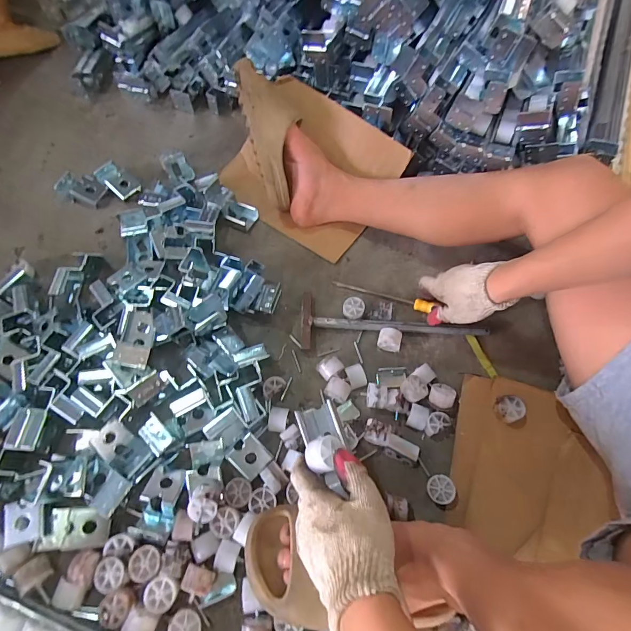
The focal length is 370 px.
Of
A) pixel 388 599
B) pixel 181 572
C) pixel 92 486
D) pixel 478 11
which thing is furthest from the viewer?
pixel 478 11

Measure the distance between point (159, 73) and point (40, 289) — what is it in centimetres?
52.3

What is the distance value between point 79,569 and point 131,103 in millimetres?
887

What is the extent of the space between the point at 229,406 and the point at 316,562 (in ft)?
0.786

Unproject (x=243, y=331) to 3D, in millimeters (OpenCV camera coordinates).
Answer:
(-116, 25, 600)

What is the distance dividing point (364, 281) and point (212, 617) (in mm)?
510

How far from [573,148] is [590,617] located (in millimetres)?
632

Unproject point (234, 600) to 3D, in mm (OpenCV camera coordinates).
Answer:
(-98, 344, 448)

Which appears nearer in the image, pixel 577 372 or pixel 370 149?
pixel 577 372

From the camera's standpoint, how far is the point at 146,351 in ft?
1.725

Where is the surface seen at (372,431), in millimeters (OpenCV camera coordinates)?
(77, 157, 506)

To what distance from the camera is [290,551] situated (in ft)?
1.316

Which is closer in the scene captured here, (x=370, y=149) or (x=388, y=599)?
(x=388, y=599)

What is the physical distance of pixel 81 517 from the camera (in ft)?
1.515

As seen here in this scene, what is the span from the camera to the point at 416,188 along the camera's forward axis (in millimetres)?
579

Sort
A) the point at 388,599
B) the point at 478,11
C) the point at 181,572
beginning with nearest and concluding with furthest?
the point at 388,599 → the point at 181,572 → the point at 478,11

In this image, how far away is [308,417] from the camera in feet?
1.455

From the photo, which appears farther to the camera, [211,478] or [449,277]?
[449,277]

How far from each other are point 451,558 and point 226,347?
373mm

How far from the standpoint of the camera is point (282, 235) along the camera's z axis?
68.8cm

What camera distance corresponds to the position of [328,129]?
65.6 cm

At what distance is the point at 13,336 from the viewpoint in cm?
55.3

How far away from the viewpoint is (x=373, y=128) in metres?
0.649
